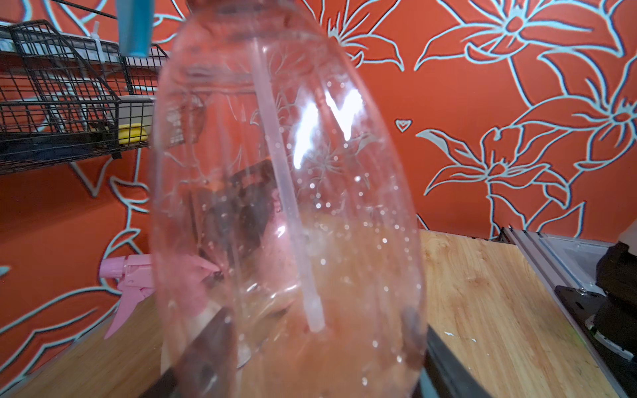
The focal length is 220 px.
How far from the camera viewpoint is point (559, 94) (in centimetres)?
48.6

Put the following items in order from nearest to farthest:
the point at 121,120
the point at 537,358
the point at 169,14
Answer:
the point at 121,120
the point at 537,358
the point at 169,14

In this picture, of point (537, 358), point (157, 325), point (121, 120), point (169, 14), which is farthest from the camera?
point (169, 14)

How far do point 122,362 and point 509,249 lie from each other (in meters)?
0.754

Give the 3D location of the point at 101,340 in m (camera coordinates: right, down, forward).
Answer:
(-0.332, 0.208, 0.334)

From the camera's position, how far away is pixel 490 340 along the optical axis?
13.03 inches

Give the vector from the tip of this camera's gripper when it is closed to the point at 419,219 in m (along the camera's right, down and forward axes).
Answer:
(0.301, 0.029, 0.600)

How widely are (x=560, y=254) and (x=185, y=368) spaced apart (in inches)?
28.83

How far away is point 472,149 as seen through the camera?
0.582m

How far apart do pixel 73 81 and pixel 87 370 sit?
1.203 feet

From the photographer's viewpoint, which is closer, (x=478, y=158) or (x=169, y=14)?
(x=169, y=14)

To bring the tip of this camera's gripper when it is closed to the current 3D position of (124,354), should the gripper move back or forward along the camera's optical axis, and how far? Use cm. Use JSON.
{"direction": "forward", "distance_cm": 22.0}

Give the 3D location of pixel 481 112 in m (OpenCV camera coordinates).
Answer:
(0.392, -0.184, 0.549)

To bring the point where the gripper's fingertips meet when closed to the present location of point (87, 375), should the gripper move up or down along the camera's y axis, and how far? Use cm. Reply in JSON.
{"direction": "down", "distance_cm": 17.5}

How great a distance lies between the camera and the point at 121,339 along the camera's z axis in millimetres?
334

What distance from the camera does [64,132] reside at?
0.782 feet

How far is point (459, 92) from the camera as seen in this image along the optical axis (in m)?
0.551

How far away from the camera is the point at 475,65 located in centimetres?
52.1

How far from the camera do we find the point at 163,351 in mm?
313

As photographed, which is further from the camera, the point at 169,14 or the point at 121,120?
the point at 169,14

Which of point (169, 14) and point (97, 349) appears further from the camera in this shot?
point (169, 14)

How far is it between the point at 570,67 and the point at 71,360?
3.277 feet

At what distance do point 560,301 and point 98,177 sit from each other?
81.6cm

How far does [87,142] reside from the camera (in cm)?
24.8

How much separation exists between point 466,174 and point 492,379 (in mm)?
457

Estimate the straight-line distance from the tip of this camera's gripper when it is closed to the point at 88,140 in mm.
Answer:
323

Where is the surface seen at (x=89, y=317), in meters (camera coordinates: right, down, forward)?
(-0.390, 0.197, 0.372)
